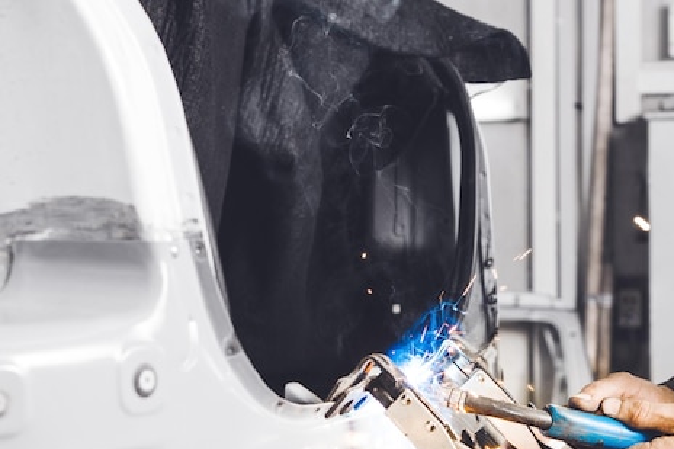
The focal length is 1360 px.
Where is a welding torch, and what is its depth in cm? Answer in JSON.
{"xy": [554, 422], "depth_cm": 121.1}
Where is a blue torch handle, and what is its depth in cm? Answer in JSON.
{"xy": [591, 429], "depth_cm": 124.2}
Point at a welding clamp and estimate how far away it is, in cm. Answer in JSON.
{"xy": [445, 445], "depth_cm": 110.8}
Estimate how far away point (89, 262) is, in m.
0.971
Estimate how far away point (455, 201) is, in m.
1.594
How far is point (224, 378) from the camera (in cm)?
100.4
